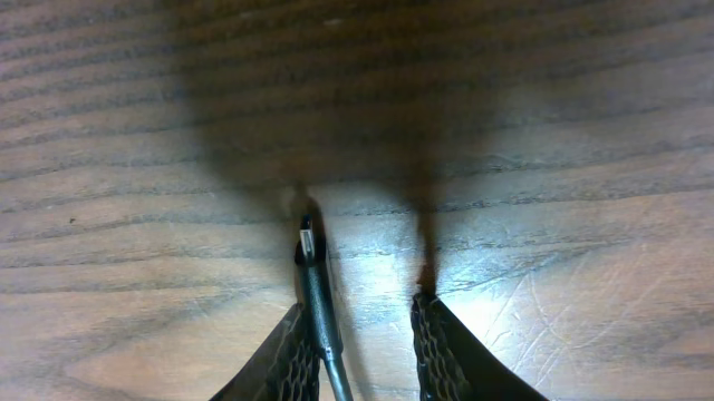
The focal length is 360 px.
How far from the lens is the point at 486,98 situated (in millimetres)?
61

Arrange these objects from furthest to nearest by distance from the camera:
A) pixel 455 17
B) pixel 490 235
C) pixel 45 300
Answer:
pixel 45 300 > pixel 490 235 > pixel 455 17

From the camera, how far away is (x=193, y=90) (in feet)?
0.204

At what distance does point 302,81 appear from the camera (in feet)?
0.198

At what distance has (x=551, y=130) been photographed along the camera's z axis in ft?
0.208

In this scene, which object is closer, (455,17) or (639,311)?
(455,17)

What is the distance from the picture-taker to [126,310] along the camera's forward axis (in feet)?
0.331

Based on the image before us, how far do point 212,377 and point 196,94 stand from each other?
0.100 m

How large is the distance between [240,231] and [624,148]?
0.078 meters

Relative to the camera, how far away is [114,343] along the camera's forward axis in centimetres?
11.1

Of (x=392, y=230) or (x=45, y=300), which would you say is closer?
(x=392, y=230)

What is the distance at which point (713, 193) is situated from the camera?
0.069m

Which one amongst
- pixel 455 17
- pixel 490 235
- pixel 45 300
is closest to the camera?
pixel 455 17

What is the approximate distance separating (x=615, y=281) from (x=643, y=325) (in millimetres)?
22

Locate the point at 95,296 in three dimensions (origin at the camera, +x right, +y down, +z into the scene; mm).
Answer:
(-70, 27, 98)

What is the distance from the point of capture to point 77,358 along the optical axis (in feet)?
0.385

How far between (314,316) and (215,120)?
0.053m

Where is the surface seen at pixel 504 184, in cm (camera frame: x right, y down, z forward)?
(3.0, -0.3, 7.1)

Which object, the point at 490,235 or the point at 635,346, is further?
the point at 635,346

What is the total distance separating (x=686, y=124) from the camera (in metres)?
0.061

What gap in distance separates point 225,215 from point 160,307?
0.043m

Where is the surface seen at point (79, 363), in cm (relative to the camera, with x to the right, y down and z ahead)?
(-9.2, 5.5, 12.0)
